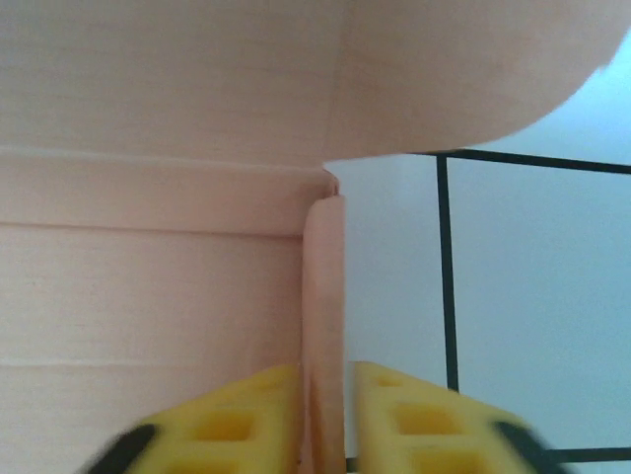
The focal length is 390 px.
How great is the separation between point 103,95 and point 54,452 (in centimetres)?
9.9

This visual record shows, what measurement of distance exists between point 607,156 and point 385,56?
0.095m

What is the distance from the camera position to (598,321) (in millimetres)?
134

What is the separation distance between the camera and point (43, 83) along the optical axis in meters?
0.113

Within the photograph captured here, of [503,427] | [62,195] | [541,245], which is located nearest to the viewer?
[503,427]

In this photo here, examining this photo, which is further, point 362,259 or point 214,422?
point 362,259

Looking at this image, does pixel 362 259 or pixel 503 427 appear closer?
pixel 503 427

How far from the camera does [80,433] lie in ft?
0.333

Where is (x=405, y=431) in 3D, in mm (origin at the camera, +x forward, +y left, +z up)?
(73, -17, -36)

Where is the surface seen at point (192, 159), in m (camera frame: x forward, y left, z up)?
(0.116, 0.037, 0.024)

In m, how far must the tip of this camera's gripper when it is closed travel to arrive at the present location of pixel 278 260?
0.040

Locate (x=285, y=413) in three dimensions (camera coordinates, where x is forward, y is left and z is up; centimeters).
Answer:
(6.9, 0.5, -3.1)

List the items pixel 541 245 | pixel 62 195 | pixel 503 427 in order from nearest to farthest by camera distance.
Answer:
pixel 503 427 → pixel 62 195 → pixel 541 245

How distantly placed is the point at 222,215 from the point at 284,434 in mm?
69

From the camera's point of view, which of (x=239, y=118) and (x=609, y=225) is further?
(x=609, y=225)

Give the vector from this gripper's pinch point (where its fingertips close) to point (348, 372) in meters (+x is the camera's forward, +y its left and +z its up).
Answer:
(0.022, -0.008, -0.005)

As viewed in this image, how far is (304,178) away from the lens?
12.2cm

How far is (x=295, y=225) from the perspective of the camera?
0.392 ft

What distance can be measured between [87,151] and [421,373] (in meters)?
0.119

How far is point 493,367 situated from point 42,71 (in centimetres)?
16.5

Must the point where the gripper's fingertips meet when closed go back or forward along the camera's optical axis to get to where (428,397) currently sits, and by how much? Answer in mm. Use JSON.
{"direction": "back", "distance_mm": 21}

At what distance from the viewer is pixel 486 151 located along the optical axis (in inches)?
5.51

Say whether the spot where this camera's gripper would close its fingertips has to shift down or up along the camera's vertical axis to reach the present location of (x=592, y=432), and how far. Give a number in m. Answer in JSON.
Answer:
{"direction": "down", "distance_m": 0.027}

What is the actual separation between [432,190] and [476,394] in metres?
0.067

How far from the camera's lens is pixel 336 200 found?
12.4 cm

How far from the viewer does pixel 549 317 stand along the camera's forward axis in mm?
131

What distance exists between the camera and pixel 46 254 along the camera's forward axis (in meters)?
0.108
